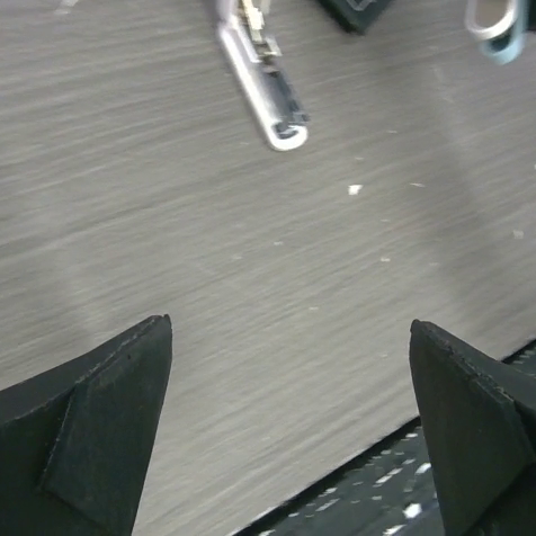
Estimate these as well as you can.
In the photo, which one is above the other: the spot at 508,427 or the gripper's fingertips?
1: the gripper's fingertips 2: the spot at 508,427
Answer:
1
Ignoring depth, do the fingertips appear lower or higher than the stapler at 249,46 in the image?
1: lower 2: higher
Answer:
1
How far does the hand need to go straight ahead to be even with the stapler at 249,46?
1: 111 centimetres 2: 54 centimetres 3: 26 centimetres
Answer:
3
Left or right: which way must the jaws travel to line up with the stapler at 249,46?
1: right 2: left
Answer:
2
